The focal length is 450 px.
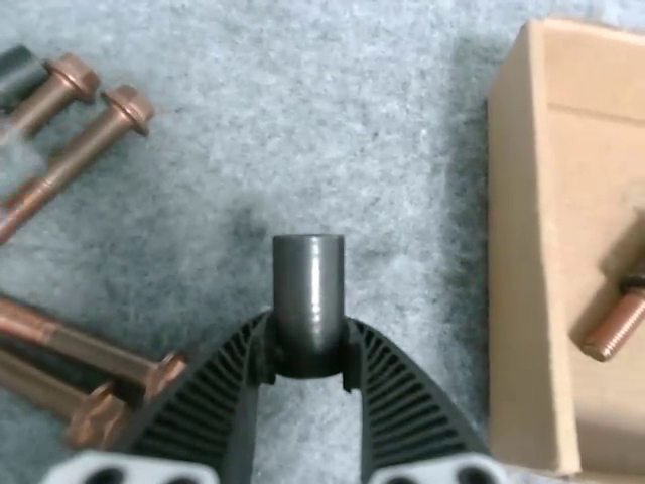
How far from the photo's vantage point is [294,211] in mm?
168

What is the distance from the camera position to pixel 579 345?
163 mm

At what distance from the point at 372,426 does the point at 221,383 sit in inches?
1.29

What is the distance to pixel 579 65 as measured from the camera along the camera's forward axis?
0.580 ft

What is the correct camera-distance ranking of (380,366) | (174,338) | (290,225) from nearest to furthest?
(380,366)
(174,338)
(290,225)

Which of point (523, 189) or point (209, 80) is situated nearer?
point (523, 189)

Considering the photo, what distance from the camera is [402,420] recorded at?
8.8 cm

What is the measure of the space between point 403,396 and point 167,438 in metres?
0.047

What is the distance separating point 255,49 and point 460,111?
91 mm

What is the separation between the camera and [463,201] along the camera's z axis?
0.592 feet

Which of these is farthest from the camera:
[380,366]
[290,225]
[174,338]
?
[290,225]

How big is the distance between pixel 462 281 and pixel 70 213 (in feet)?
0.459

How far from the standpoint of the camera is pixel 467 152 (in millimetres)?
190

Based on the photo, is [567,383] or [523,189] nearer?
[567,383]

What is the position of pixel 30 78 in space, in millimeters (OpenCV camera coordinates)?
(-104, -56, 155)

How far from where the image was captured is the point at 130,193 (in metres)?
0.162

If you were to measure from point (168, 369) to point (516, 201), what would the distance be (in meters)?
0.125

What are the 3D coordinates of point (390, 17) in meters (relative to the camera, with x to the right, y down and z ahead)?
(0.026, -0.104, 0.212)

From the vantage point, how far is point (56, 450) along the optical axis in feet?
0.428

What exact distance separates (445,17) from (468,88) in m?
0.041

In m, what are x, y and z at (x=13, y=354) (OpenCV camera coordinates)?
(-0.092, 0.032, 0.131)

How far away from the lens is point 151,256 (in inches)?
6.08

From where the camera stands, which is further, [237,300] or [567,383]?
[237,300]
